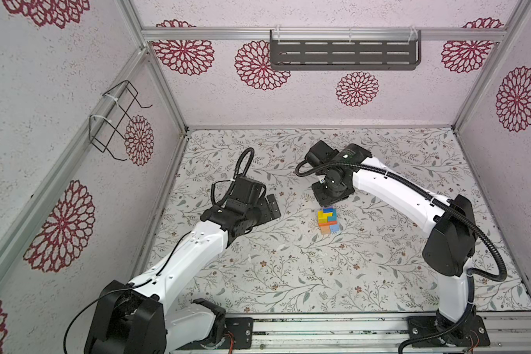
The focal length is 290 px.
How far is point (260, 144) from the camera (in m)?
1.180
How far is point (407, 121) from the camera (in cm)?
128.0
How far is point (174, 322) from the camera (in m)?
0.522
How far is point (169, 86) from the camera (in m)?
1.108
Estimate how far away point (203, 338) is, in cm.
62.2
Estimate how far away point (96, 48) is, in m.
0.772
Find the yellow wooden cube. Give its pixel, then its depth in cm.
(321, 213), 89.7 cm
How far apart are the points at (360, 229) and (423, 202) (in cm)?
46.3
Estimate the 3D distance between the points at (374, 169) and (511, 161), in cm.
67.5
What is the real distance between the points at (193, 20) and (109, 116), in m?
0.399
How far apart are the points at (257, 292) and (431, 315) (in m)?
0.477
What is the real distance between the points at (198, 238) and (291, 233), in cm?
43.7
